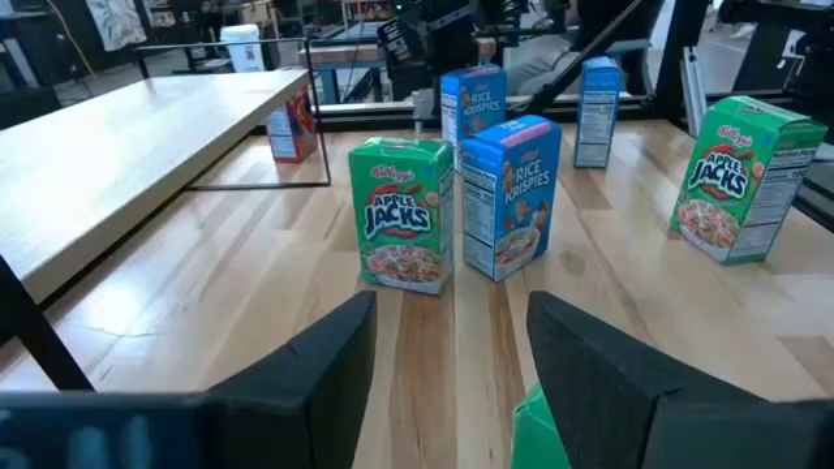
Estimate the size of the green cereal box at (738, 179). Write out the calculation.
Real span ≈ 12.7 cm
Opposite edges: (704, 250), (773, 107)
Apparent span = √((773 - 704)² + (250 - 107)²) = 159 px
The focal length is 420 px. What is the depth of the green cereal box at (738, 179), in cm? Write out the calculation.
Depth = focal length · real span / apparent span = 420 · 12.7 / 159 = 33.5 cm
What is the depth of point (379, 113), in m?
0.774
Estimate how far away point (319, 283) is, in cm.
38.4
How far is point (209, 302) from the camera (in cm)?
36.8
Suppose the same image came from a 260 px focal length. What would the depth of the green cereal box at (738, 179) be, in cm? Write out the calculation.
Depth = focal length · real span / apparent span = 260 · 12.7 / 159 = 20.8 cm
